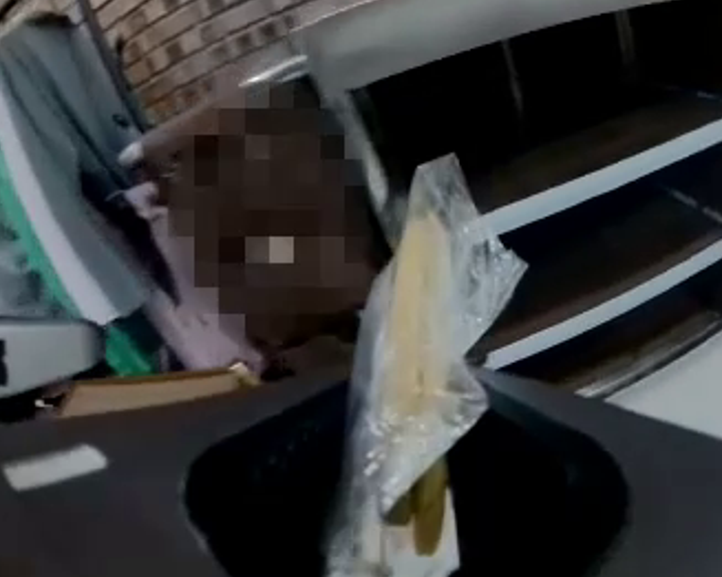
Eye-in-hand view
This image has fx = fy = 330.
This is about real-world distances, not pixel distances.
the spot at pixel (696, 116) distance from the spot at pixel (182, 352): 121.2 centimetres
the spot at pixel (504, 361) distance from the spot at pixel (292, 235): 46.4 centimetres
the spot at pixel (294, 277) distance from the spot at pixel (314, 9): 63.4 centimetres
far object the spot at pixel (292, 235) vs the spot at pixel (182, 352): the spot at pixel (182, 352)
